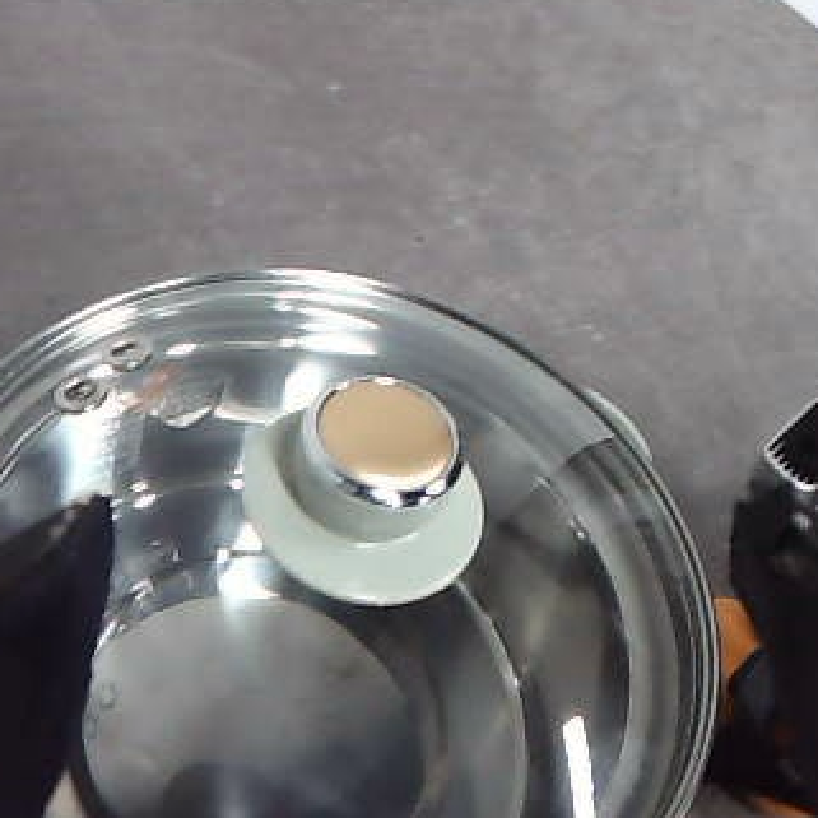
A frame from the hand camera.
Prompt: In the approach direction, what's the distance between the fingertips and the lid?
(A) 25.3 cm
(B) 14.7 cm
(C) 43.6 cm
(D) 8.6 cm
Response: A

Prompt: How far to the left or right of where the gripper is pointing is the lid in centimeters?
Response: 0.9 cm to the left

Prompt: Estimate the vertical offset, in the tool frame, from the end-effector axis to the lid.
(A) 22.0 cm up
(B) 22.0 cm down
Response: B

